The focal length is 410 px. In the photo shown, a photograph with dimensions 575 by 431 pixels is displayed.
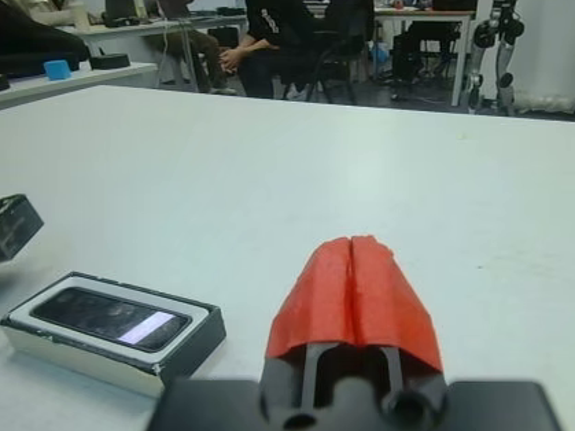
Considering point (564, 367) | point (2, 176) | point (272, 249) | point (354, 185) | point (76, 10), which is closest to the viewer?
point (564, 367)

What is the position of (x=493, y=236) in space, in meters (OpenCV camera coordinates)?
(0.156, 0.015, 0.296)

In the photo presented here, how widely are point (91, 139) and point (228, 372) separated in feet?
1.70

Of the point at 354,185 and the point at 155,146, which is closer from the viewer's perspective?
the point at 354,185

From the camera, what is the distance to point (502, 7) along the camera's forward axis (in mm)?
2238

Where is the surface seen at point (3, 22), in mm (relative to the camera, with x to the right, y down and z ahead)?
(-643, -432, 1110)

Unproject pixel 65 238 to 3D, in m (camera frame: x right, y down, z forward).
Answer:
(-0.174, 0.020, 0.353)

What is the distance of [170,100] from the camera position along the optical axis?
847 mm

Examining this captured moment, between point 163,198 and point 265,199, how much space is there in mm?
97

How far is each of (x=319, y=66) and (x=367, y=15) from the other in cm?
48.0

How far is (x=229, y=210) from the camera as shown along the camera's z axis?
1.235 ft

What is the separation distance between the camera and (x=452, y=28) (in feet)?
10.27

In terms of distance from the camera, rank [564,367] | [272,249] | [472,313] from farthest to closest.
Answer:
[272,249] > [472,313] > [564,367]

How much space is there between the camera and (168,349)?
0.19 m

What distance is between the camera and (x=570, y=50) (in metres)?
2.54

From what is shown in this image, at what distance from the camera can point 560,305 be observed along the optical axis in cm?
21.6

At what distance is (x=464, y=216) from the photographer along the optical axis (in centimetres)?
33.0

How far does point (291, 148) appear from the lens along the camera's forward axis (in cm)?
53.1

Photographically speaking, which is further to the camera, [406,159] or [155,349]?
[406,159]

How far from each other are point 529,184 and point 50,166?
1.717 ft

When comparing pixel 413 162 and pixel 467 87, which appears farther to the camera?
pixel 467 87

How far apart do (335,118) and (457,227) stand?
38.2 cm

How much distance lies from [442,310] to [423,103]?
3.04 meters
